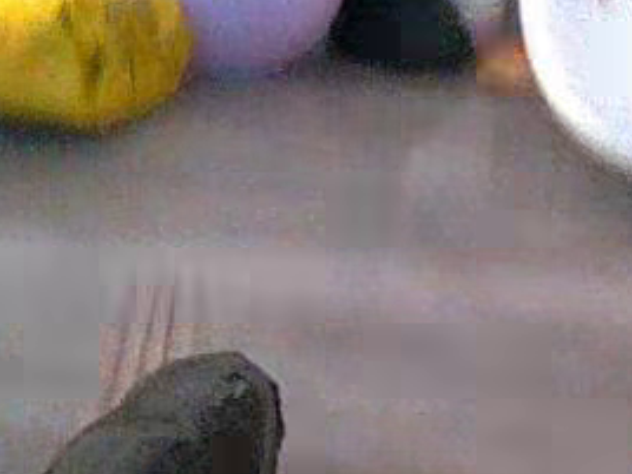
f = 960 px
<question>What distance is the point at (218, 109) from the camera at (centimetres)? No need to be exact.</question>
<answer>49 centimetres.</answer>
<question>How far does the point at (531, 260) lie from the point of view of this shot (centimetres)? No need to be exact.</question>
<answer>34 centimetres.</answer>
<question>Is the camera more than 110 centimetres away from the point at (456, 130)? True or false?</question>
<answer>False.</answer>
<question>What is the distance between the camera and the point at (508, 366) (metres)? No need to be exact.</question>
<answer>0.27 metres.</answer>
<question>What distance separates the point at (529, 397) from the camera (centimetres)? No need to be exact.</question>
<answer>26 centimetres.</answer>
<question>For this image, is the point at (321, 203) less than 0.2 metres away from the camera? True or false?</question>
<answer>False.</answer>
